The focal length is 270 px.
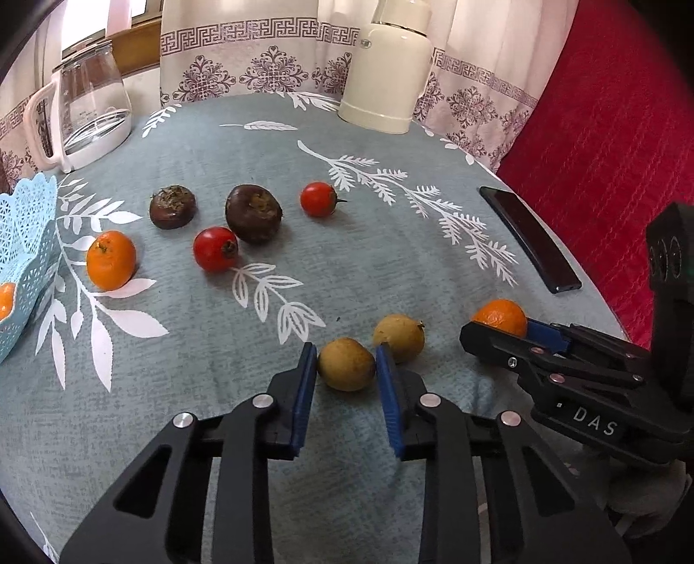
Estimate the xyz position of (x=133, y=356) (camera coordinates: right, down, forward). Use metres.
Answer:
(-0.118, 0.040, 0.111)

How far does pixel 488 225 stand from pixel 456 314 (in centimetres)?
14.3

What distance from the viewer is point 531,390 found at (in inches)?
3.44

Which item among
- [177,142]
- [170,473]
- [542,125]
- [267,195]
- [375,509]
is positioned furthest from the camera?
[542,125]

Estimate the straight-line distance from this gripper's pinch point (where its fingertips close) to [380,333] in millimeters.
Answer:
21

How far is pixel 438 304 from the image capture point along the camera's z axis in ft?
0.566

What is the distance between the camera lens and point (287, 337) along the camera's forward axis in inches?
5.52

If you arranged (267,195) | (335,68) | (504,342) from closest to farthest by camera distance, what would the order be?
(504,342), (267,195), (335,68)

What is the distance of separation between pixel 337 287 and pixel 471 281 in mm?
107

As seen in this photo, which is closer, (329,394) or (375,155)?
(329,394)

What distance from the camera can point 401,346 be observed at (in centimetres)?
12.9

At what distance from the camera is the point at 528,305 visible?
0.189 metres

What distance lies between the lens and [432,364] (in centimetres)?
14.3

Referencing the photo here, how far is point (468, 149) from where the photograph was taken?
75.5 cm

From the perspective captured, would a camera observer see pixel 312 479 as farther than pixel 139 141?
No

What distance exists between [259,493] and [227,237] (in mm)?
138

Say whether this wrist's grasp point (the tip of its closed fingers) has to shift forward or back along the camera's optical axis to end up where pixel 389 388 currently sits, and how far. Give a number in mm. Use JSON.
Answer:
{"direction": "back", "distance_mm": 43}

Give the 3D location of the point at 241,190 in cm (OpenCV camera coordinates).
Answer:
(-7.0, -6.4, 16.5)

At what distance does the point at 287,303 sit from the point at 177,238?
0.103 metres

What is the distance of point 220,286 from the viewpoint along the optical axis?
0.151 metres

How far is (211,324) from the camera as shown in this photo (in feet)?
0.444

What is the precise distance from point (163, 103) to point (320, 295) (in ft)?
1.787

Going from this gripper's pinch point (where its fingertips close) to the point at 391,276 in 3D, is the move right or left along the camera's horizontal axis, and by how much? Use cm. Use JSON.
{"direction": "right", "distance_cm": 3.2}

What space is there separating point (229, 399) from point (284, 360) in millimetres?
36

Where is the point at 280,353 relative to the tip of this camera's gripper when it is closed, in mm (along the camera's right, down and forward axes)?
(-33, 1, 4)

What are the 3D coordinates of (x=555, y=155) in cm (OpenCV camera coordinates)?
(80.3, -49.3, 68.9)

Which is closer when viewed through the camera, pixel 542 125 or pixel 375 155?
pixel 375 155
